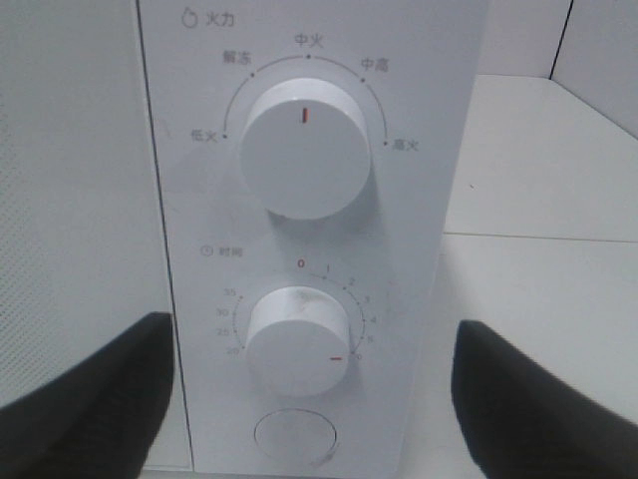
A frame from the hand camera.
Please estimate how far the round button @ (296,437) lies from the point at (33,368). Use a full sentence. As the crow flies, the round button @ (296,437) to the point at (33,368) is 109 mm.
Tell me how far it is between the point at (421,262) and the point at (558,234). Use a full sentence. The Euclidean distance from the point at (421,262) to the point at (558,234) measures 340 mm.
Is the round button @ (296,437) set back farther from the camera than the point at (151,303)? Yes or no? yes
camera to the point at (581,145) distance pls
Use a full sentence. Measured from the camera, the point at (581,145) is 658 mm away.
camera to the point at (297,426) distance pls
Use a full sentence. The range from the camera to the point at (297,426) is 211 mm.
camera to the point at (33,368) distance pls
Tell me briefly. The point at (33,368) sits 196 mm from the camera.
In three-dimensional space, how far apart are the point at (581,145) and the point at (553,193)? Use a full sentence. In the real scene, the point at (581,145) and the point at (553,193) are separated by 175 mm, point to point.
